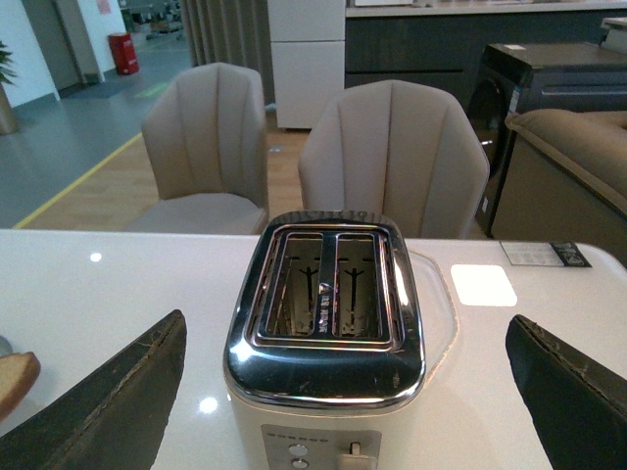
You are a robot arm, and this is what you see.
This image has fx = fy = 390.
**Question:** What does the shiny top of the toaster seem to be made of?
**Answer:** Polished metal

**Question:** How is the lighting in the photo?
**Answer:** Bright indoor light with glossy reflections

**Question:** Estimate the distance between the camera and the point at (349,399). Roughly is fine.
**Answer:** around 26 cm

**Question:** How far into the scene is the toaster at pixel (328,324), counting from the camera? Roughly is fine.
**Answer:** around 31 cm

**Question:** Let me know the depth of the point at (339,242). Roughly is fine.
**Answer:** around 42 cm

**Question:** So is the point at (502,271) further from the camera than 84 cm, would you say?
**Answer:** no

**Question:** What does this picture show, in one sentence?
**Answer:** A two-slot toaster with a shiny top stands on a white table between two dark gripper fingers, with padded chairs and a room behind it.

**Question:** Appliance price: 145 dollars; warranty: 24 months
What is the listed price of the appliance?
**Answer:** 145 dollars

